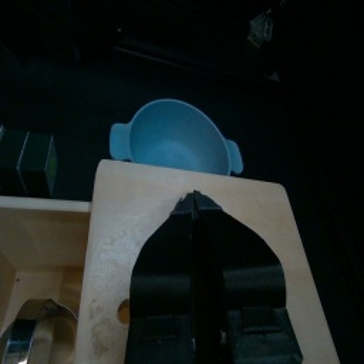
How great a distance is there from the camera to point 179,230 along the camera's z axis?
97 mm

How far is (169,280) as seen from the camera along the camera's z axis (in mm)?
72

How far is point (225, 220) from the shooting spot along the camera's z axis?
10.3cm

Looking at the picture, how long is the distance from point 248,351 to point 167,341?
0.02 m

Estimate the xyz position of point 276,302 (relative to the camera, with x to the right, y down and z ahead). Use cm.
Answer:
(3.1, 2.9, 7.1)

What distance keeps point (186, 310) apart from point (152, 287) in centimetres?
1.2

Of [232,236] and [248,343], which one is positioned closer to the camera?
[248,343]

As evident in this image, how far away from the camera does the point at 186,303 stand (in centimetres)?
7.1

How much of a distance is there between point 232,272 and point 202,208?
0.152 feet

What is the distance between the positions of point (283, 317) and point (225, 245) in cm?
2.6

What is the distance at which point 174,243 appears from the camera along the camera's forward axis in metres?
0.09

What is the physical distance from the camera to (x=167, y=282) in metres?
0.07

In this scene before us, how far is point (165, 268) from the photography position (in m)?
0.07

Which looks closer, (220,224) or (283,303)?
(283,303)

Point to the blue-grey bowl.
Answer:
(171, 135)

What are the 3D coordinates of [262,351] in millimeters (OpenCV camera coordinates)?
(24, 37, 63)

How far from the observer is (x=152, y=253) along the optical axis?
8.2 cm
